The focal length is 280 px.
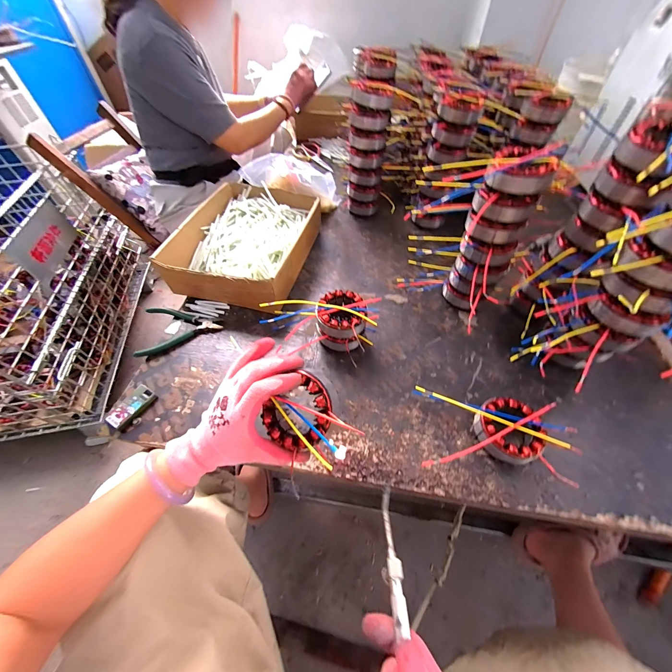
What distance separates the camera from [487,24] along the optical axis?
104.0 cm

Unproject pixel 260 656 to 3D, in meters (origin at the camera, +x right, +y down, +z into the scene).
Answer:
(-0.099, 0.421, 0.371)

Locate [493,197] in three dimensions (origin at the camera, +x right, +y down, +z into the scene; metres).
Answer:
(0.228, -0.201, 0.409)

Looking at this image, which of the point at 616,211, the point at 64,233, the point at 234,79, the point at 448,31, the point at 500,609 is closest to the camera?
the point at 616,211

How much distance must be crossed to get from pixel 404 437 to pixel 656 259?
36.5 cm

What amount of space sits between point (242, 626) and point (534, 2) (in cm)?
179.8

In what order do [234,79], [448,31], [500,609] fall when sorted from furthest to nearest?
[234,79] → [448,31] → [500,609]

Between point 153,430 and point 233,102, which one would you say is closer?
point 153,430

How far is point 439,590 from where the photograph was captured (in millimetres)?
732

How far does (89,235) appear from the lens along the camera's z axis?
96.6cm

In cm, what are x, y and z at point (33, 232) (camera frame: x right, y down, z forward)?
(-80.1, -27.6, 74.9)

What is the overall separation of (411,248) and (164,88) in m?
0.758

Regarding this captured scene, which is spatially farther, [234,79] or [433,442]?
[234,79]

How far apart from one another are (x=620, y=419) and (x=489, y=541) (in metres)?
0.559

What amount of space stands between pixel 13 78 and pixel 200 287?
1.548 meters

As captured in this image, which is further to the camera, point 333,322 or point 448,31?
point 448,31

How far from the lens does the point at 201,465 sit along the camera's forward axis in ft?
1.002

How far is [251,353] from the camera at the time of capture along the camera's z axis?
1.077ft

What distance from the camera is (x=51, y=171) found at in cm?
85.0

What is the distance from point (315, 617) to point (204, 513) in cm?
58.8

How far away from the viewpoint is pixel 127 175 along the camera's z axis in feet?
3.102

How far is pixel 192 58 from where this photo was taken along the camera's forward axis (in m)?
0.705

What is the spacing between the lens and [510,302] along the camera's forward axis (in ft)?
1.898
